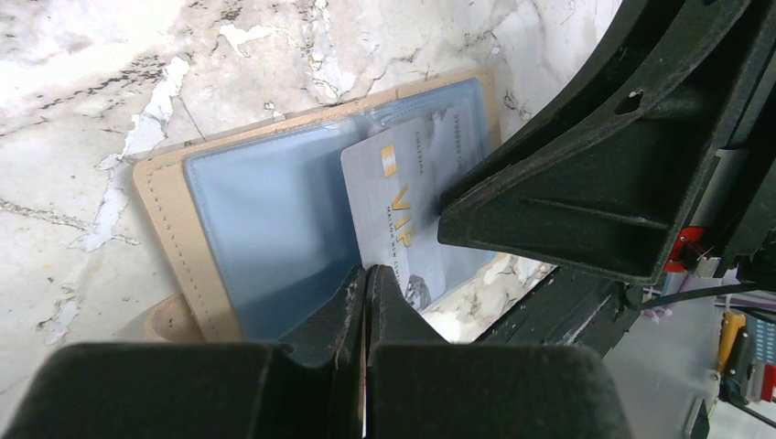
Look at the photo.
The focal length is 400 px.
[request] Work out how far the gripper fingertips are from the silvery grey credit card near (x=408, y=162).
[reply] 49 millimeters
